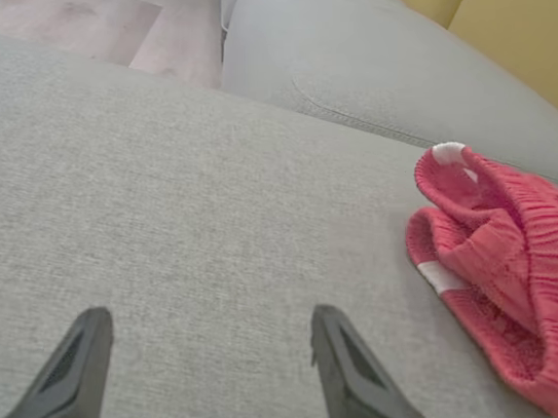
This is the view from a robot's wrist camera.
Could you work out the distance between point (523, 70) and point (192, 371) in inches? Answer: approx. 48.5 inches
Could you work out the distance between point (293, 123) and point (434, 102) in inches? Answer: approx. 14.4 inches
Could you work out the distance between point (362, 356) and point (59, 99) in inches? Answer: approx. 10.1 inches
Find how much deeper point (434, 102) is than point (59, 99) in this image. Give it in inches. Answer: approx. 15.7 inches
What's the distance to point (523, 70) from the camera position in inches? Answer: approx. 47.3 inches
